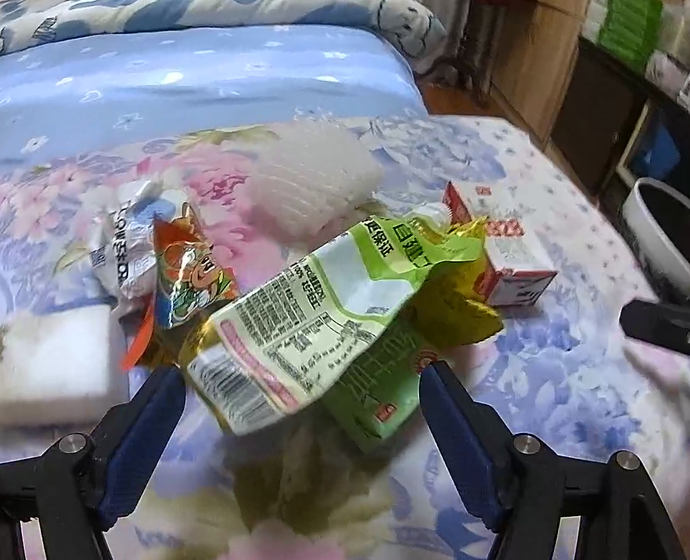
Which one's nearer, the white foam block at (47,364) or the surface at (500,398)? the white foam block at (47,364)
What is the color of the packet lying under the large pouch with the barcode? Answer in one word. Green
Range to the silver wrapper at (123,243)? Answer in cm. 16.8 centimeters
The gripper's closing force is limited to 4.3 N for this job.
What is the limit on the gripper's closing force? 4.3 N
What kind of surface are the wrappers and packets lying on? A flower-patterned cloth
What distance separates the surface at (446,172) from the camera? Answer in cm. 31.1 centimeters
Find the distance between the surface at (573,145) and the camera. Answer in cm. 131.4 centimeters
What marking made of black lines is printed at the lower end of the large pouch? A barcode
